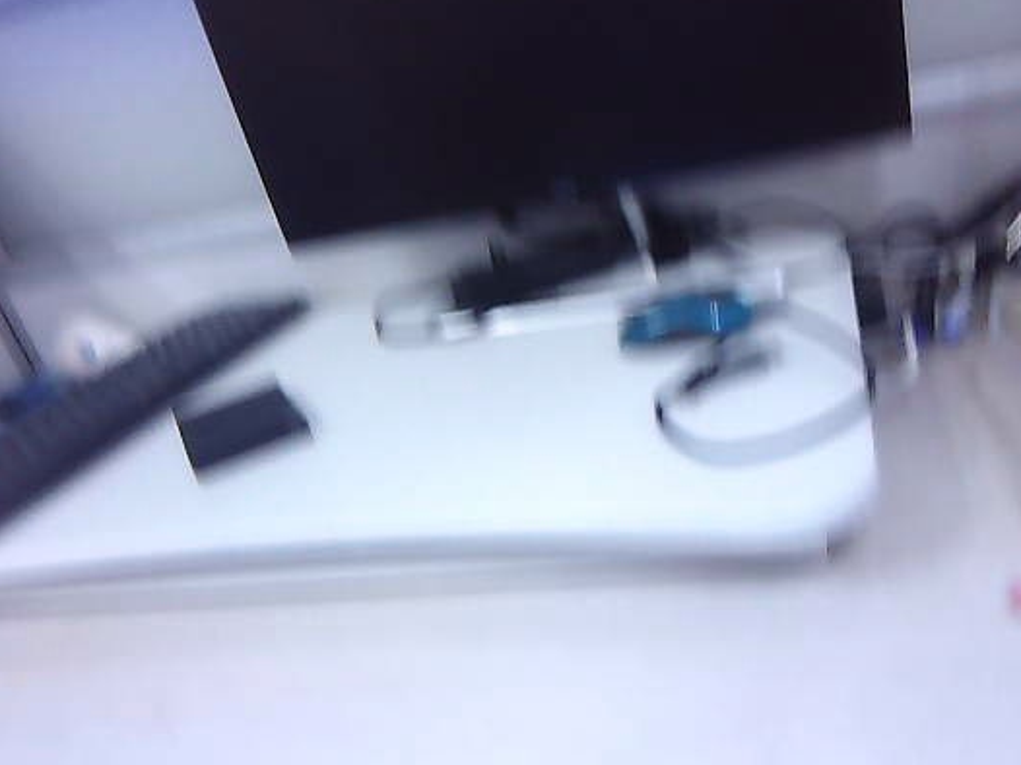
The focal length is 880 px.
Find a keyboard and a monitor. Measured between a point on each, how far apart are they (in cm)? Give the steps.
Keyboard: pixel (32, 453), depth ≈ 65.6 cm
Monitor: pixel (395, 105), depth ≈ 72.1 cm
Offset across the image ≈ 37.9 cm
Depth offset = 72.1 - 65.6 = 6.5 cm
Total distance = √(offset across the image² + depth offset²) = √(37.9² + 6.5²) = 38.5 cm
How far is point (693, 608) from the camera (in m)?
0.45
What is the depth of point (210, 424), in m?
0.66
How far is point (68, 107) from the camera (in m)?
0.90
